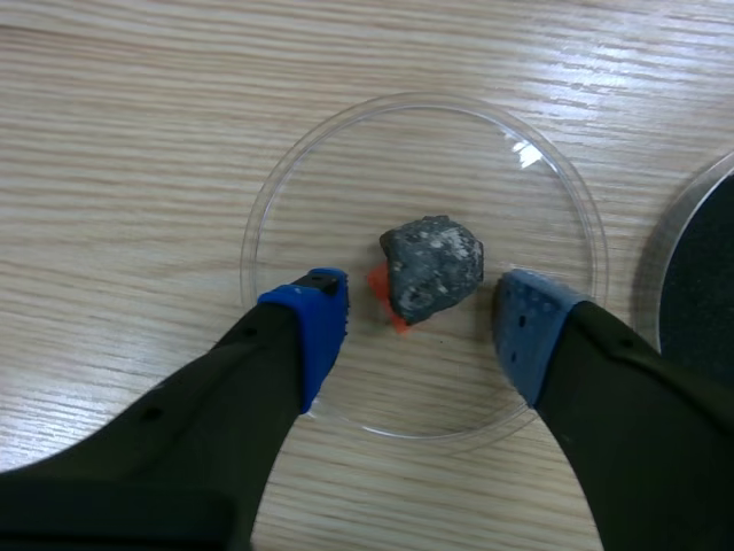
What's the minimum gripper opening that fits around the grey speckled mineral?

0.8 in

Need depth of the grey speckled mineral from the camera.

4.0 in

